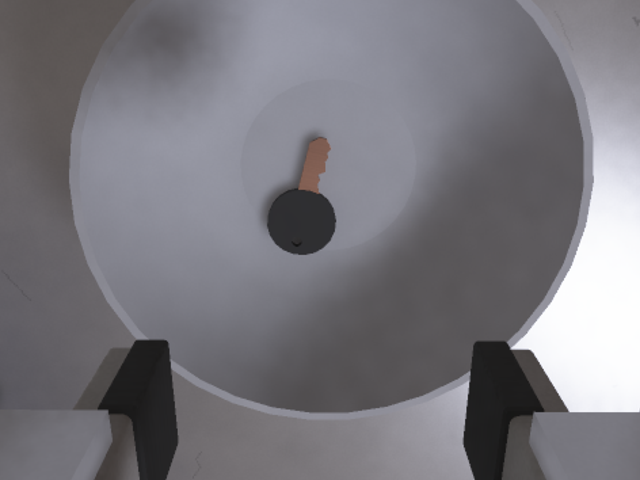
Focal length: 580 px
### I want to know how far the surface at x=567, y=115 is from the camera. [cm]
17.7 cm.

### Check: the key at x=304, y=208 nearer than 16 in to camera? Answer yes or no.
Yes.

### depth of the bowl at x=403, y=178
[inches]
8.9 in.

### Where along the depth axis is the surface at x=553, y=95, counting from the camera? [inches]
7.0 in.

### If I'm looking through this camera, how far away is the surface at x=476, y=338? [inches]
8.3 in.

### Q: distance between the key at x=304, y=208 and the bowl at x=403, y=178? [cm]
4.0 cm.

